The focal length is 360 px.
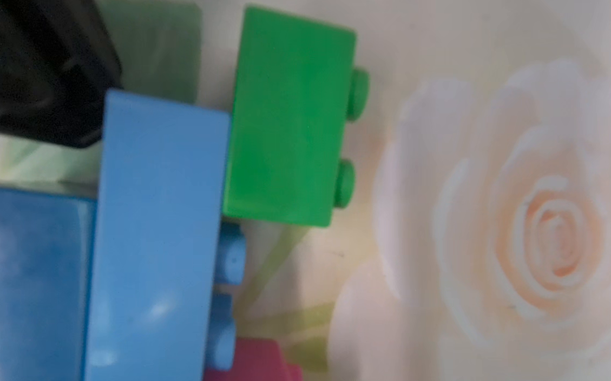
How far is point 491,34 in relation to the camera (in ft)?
0.377

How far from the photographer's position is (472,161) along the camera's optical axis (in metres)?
0.114

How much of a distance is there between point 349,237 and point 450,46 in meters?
0.059

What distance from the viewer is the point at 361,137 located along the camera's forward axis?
10.6cm

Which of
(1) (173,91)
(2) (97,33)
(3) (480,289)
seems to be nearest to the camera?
(2) (97,33)

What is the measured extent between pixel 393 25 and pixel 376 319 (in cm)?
7.9

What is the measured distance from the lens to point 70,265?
0.062 metres

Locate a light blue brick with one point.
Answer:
(154, 286)

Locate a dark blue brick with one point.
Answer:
[24, 286]

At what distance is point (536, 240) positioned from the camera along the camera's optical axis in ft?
0.395

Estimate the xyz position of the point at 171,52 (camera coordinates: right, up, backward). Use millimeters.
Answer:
(-34, 32, -94)

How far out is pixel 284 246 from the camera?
102 mm

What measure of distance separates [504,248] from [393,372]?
0.051 metres

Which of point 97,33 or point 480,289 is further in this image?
point 480,289

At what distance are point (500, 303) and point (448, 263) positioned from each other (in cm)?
2.4

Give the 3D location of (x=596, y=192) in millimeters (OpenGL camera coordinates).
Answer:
(96, -1, -125)

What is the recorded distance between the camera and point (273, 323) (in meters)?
0.101

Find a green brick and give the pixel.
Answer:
[288, 117]

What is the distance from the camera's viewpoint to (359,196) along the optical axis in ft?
0.349

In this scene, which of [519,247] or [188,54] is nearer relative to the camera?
[188,54]
